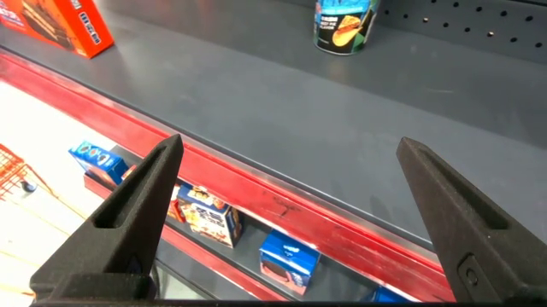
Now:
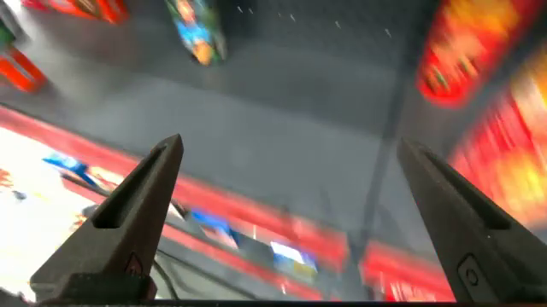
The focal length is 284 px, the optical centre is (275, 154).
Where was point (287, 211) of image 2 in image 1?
hidden
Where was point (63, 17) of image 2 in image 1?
out of view
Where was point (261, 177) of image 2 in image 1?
hidden
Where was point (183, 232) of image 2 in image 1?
[226, 264]
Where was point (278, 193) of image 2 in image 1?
hidden
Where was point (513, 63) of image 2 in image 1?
out of view
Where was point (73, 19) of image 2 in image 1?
out of view
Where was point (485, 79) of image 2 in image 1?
out of view
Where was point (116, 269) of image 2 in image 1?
on the gripper
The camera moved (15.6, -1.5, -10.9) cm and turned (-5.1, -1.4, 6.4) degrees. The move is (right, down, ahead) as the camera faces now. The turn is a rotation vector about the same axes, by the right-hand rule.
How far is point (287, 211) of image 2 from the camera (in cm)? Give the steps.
Match in image 1: hidden, so can't triangulate
Estimated depth ≈ 30.6 cm
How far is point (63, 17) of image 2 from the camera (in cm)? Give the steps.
Match in image 1: out of view, so can't triangulate
Estimated depth ≈ 50.4 cm
